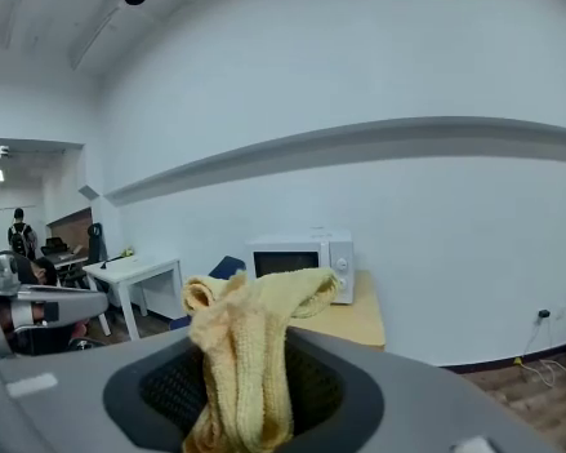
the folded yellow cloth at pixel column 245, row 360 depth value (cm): 7.7
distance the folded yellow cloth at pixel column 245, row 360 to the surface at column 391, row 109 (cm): 111.0
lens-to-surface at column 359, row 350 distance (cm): 8.0
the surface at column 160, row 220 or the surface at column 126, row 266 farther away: surface at column 160, row 220
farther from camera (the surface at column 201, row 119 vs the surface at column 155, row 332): surface at column 155, row 332
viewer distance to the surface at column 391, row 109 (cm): 82.1
